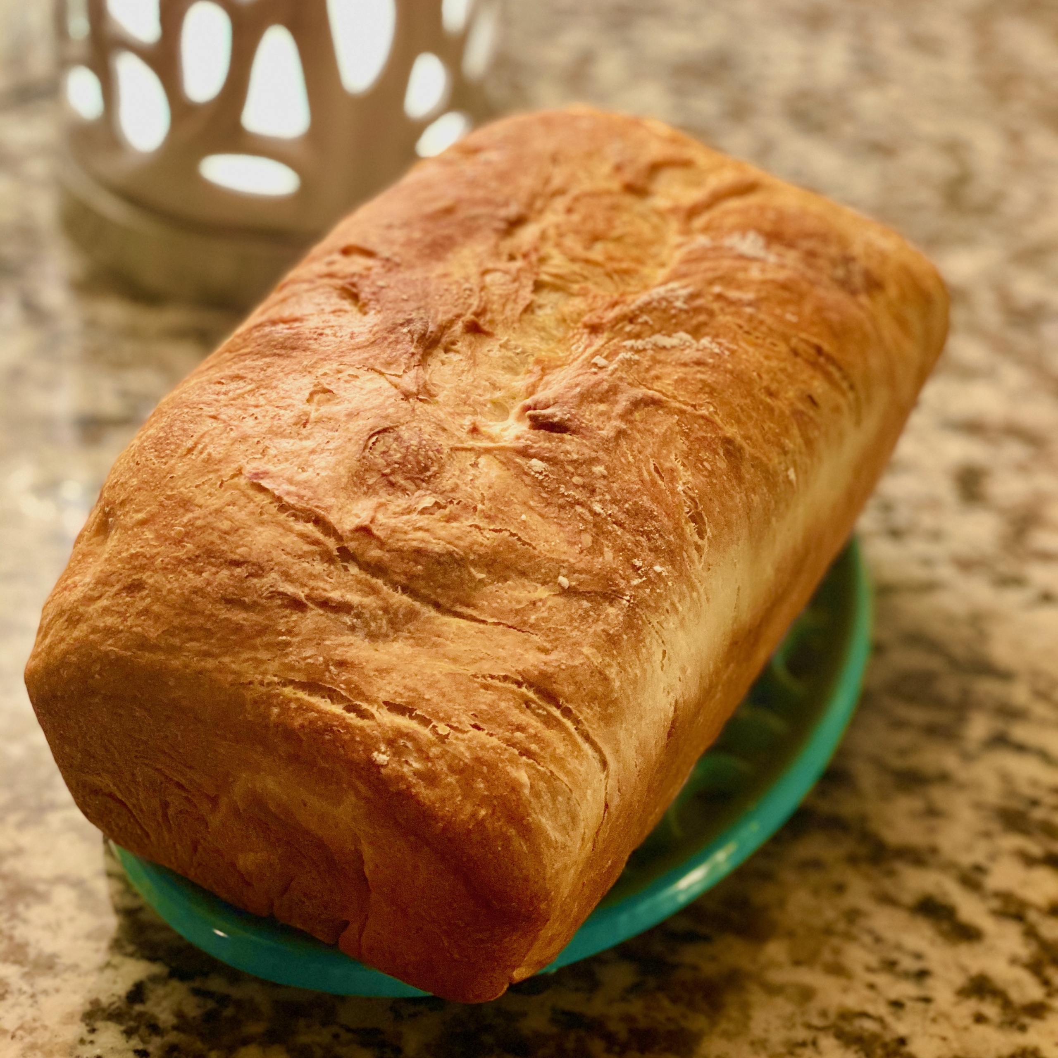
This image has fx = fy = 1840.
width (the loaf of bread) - 0.13 m
